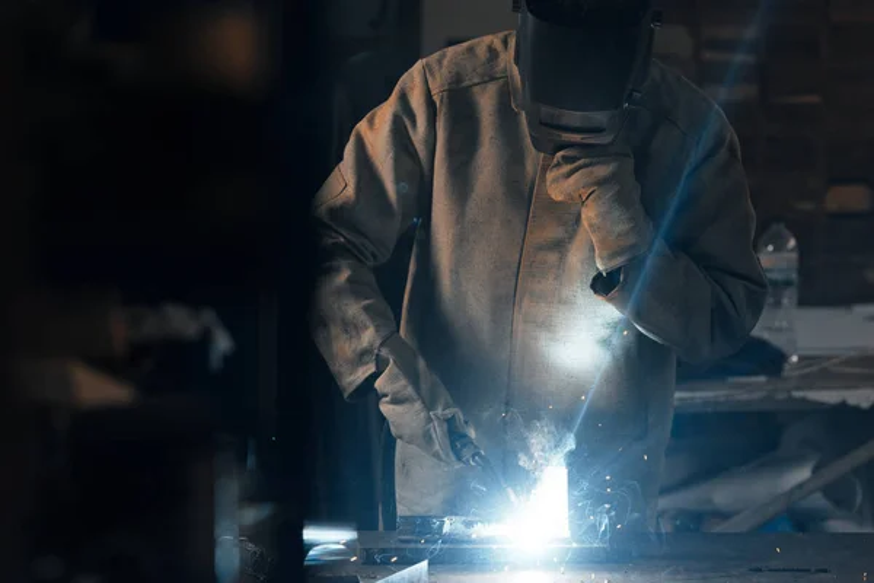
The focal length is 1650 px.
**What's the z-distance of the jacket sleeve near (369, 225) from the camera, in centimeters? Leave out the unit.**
259.0

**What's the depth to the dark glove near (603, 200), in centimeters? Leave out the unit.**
241.7

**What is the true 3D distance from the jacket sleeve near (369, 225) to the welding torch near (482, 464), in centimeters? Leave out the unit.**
43.8

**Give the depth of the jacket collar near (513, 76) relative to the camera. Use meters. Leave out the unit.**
2.586

